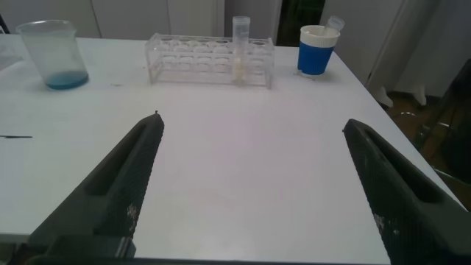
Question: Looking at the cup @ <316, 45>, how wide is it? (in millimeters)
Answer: 62 mm.

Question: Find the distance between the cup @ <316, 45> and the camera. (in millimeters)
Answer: 464 mm.

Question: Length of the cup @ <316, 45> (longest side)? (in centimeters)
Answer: 10.4 cm.

